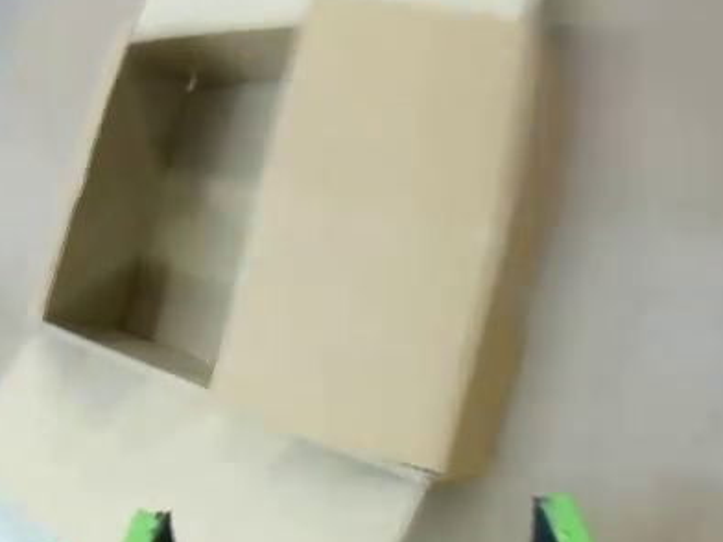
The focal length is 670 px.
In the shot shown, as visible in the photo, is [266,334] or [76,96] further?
[76,96]

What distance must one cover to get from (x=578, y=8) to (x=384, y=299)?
0.27 meters

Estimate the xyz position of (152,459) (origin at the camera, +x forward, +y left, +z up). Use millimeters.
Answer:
(379, 127, -114)

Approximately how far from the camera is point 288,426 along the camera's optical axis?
1.069 feet

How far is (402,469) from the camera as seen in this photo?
1.062 ft

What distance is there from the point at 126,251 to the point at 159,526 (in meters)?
0.47

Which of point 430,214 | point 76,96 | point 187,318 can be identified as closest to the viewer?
point 430,214

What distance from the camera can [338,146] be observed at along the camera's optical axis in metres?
0.34

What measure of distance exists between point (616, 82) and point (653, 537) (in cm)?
29.2

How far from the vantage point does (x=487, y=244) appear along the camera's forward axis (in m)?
0.33

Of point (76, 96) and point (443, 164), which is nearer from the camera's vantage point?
point (443, 164)

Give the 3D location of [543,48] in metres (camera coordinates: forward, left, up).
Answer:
(0.356, -0.104, 0.127)

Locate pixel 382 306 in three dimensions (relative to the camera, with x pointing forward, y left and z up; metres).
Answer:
(0.328, -0.011, -0.018)

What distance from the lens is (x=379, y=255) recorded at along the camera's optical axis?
331 mm

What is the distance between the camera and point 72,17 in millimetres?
726

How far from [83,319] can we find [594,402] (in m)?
0.41

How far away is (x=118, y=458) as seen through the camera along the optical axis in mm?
386

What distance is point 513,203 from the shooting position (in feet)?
1.11

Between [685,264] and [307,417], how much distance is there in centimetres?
24.4

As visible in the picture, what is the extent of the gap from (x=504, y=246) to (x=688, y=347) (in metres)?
0.14

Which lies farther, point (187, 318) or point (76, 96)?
point (76, 96)

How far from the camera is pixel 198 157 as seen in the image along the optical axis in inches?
22.42

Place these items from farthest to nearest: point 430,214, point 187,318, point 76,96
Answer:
1. point 76,96
2. point 187,318
3. point 430,214
